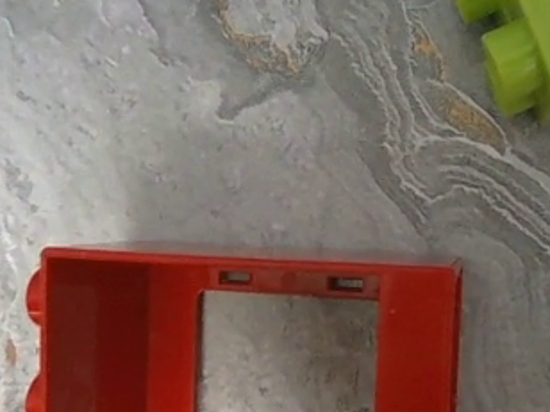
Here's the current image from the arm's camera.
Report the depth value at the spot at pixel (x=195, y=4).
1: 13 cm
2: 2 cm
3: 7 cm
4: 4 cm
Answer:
1: 13 cm
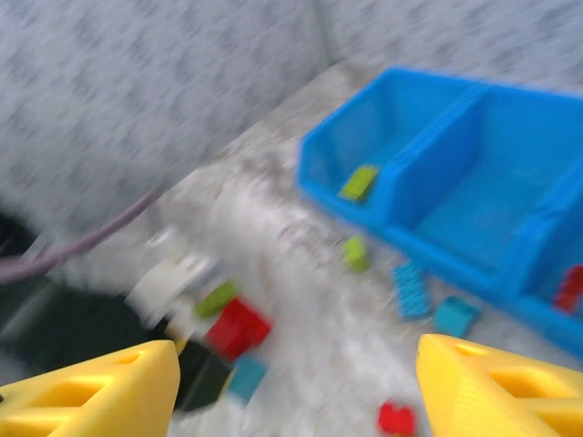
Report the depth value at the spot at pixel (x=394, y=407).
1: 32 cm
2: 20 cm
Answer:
1: 32 cm
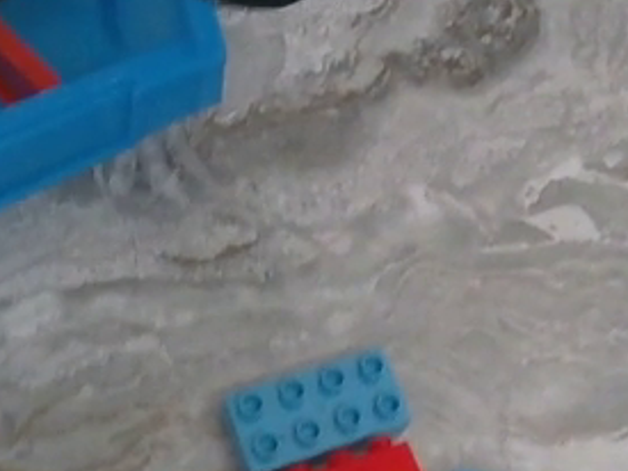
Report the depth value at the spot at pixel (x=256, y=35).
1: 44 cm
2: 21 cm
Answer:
1: 44 cm
